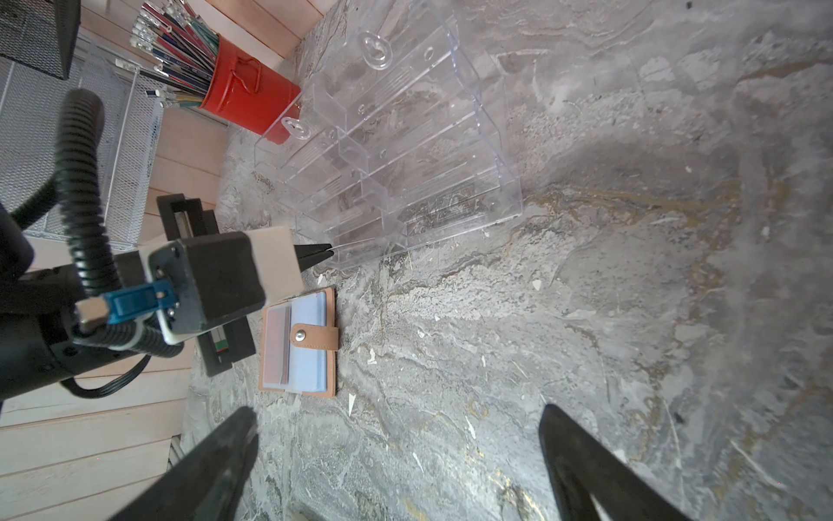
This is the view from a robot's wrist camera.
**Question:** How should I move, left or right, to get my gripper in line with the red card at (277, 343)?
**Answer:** left

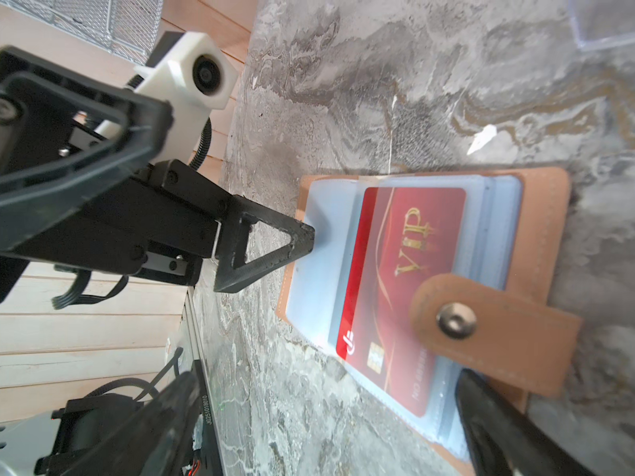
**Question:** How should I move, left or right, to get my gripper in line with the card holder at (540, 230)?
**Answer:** right

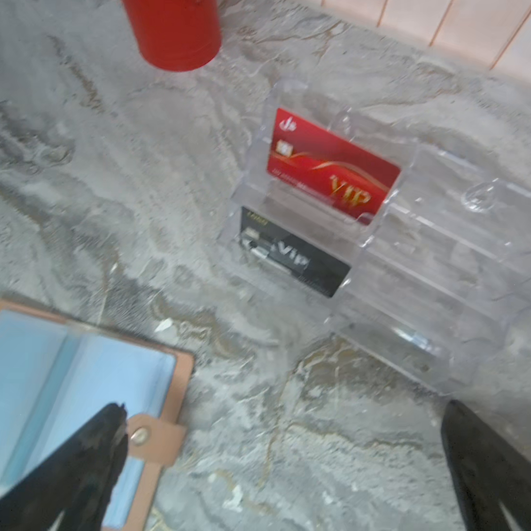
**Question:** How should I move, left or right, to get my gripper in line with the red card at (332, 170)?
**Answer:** right

